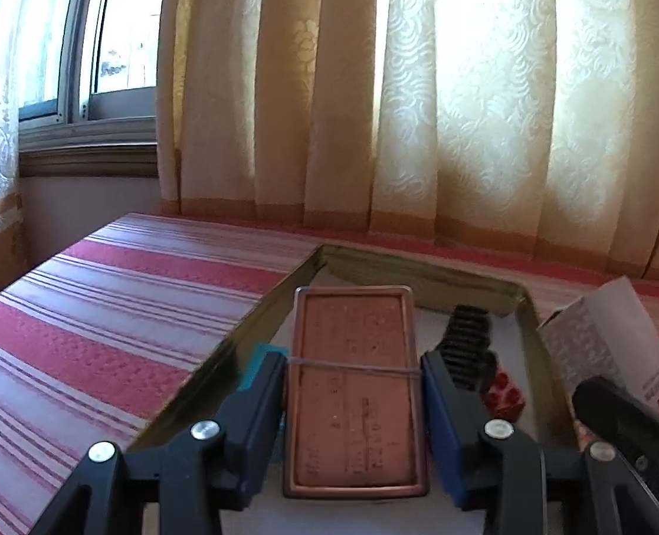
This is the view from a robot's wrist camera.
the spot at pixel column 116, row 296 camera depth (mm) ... 307
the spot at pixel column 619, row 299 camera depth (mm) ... 106
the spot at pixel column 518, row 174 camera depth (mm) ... 433
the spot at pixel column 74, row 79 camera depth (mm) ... 563
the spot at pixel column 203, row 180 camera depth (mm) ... 507
